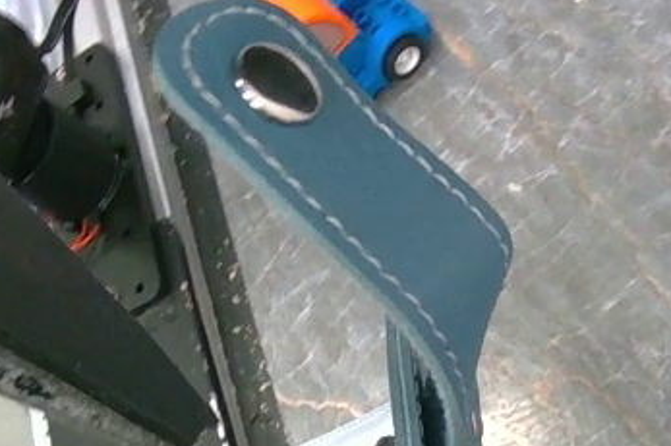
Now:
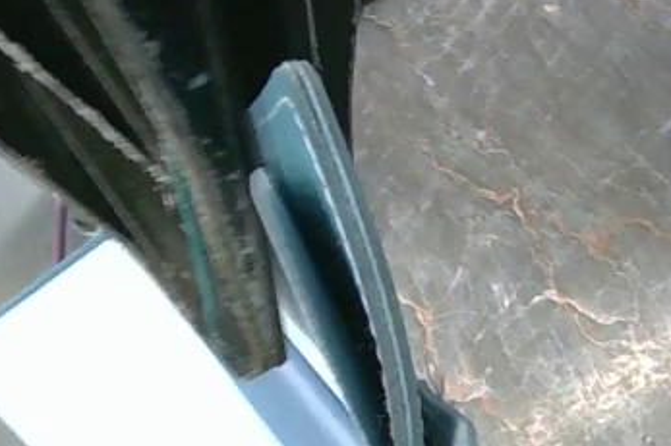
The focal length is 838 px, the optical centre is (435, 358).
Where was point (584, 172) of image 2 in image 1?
[535, 330]
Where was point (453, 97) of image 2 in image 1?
hidden
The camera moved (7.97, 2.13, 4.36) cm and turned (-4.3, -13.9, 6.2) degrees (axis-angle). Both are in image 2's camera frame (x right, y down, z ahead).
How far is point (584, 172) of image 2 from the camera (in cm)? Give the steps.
Match in image 1: (535, 330)
Lens distortion: small
Without the rotation = (535, 330) rotated by (4.3, 13.9, -6.2) degrees = (745, 240)
Disparity in x = 745 - 584 = 161 px
Pixels from centre = 745 - 435 = 310 px
Depth = (focal length * move right - pixels from centre * move ahead) / disparity = (838 * 7.97 - 310 * 4.36) / 161 = (6678.86 - 1351.6) / 161 = 5327.26 / 161 = 33.1 cm
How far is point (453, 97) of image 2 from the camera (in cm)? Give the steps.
Match in image 1: hidden, so can't triangulate
Depth by eye ~ 37.7 cm
